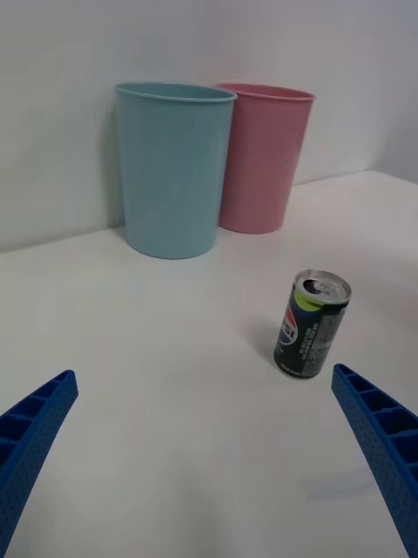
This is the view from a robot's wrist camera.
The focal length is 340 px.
Judging by the image, how wide do you think the can at <315, 307> is?
The breadth of the can at <315, 307> is about 4.8 cm.
How wide is the light blue bin at <173, 153>, so I know how far to open the claw?
In reality, the light blue bin at <173, 153> is 14.4 cm wide.
Along whichever side is longest, how long is the light blue bin at <173, 153>?
The real-world length of the light blue bin at <173, 153> comes to approximately 27.2 cm.
Quick question, how long is the can at <315, 307>?
At full length, the can at <315, 307> measures close to 10.9 cm.
